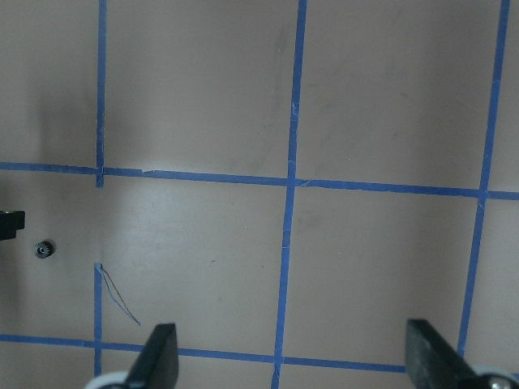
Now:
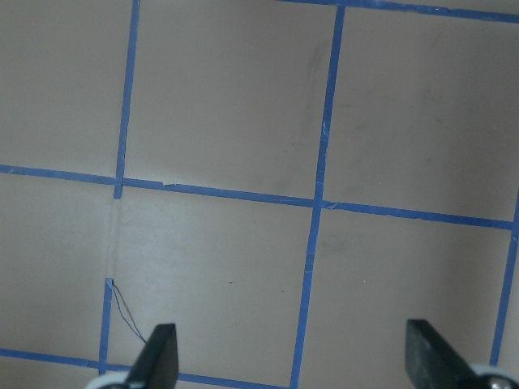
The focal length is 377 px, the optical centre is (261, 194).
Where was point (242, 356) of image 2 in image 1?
[228, 329]
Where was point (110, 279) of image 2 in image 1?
[99, 264]
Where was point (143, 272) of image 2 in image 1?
[129, 256]
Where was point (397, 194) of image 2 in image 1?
[367, 169]
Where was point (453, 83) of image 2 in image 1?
[417, 57]
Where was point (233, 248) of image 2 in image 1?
[213, 228]
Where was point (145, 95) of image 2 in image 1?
[118, 85]
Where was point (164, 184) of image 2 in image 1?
[143, 171]
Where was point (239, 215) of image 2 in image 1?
[217, 197]
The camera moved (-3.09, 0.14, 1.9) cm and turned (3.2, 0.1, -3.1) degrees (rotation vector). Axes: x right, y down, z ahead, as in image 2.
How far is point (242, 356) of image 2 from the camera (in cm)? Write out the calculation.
In image 1: (228, 329)
Lens distortion: small
Corrected for the turn = (228, 329) rotated by (-3.2, -0.1, 3.1) degrees = (219, 351)
Parallax in x = 219 - 242 = -23 px
Pixels from centre = 219 - 261 = -42 px
Depth = (focal length × move right - pixels from centre × move ahead) / parallax = (377 × (-3.09) - (-42) × 1.9) / (-23) = (-1164.93 - (-79.8)) / (-23) = -1085.13 / (-23) = 47.2 cm
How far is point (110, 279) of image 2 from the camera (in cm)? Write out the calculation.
In image 1: (99, 264)
Lens distortion: small
Corrected for the turn = (99, 264) rotated by (-3.2, -0.1, 3.1) degrees = (92, 277)
Parallax in x = 92 - 110 = -18 px
Pixels from centre = 92 - 261 = -169 px
Depth = (focal length × move right - pixels from centre × move ahead) / parallax = (377 × (-3.09) - (-169) × 1.9) / (-18) = (-1164.93 - (-321.1)) / (-18) = -843.83 / (-18) = 46.9 cm
